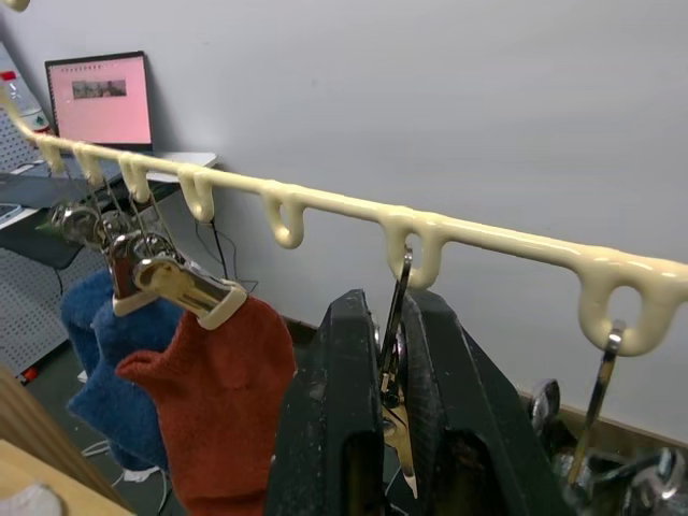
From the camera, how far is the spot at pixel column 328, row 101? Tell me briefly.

859 mm or so.

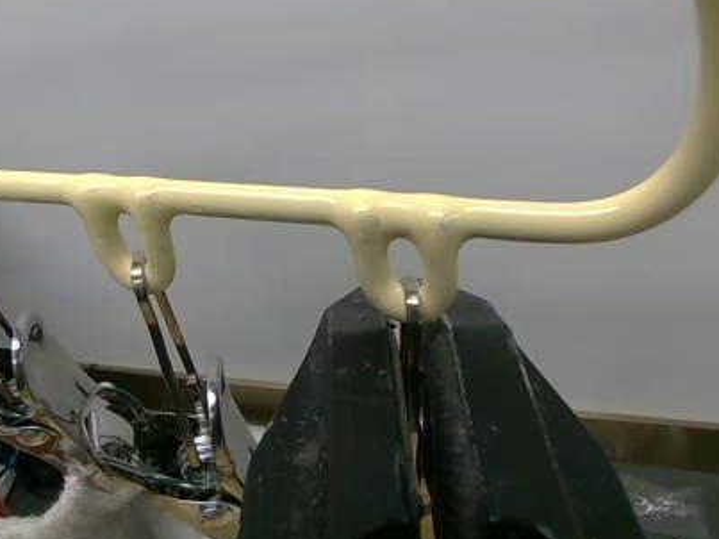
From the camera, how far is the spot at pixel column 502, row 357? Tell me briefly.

77 mm or so.

